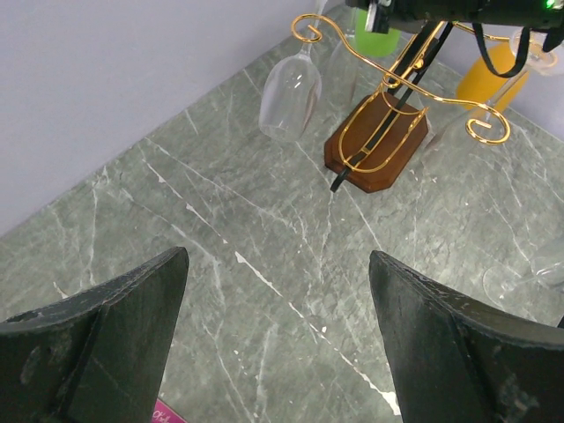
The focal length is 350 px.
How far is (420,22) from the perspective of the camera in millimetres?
284

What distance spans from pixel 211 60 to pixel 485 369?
25.67 inches

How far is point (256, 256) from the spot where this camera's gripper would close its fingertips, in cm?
39.4

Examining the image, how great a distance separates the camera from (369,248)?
554 mm

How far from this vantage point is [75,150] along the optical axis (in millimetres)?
527

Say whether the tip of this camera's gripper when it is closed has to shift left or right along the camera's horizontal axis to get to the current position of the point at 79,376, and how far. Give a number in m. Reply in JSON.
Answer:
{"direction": "left", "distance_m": 0.044}

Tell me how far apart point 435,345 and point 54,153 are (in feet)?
1.88

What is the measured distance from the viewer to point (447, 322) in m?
0.08

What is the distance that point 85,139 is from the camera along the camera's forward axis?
529mm

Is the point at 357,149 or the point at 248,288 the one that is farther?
the point at 357,149

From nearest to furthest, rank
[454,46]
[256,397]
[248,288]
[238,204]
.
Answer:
[256,397] < [248,288] < [238,204] < [454,46]

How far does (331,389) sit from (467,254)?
0.31 meters

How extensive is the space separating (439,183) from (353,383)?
0.37 meters

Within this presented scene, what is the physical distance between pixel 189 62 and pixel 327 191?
1.055 feet

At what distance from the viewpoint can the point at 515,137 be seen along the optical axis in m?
0.67

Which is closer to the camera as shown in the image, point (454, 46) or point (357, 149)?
point (357, 149)

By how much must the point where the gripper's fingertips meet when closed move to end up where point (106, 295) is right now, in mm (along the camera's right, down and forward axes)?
(-48, 3, -57)

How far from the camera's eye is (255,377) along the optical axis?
0.47 metres

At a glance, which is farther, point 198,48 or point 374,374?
point 198,48

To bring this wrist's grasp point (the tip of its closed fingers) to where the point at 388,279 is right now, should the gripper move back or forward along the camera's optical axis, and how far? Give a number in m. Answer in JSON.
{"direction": "back", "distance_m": 0.023}

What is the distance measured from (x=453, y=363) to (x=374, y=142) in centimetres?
56.3

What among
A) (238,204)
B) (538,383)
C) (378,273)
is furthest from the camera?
(238,204)

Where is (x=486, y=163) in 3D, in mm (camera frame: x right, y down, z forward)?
(382, -94, 635)

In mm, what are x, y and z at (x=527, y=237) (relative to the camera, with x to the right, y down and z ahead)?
(417, 40, 577)

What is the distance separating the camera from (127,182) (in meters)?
0.58

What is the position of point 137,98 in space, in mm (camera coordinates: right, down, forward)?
(-232, -186, 552)

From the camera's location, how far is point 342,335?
496 millimetres
